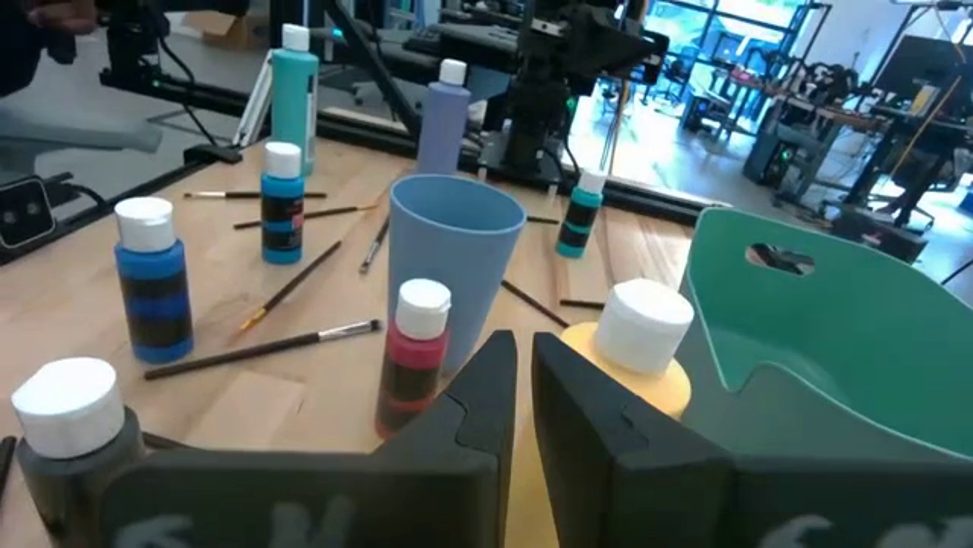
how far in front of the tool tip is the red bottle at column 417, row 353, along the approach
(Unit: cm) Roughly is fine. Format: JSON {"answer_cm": 13}
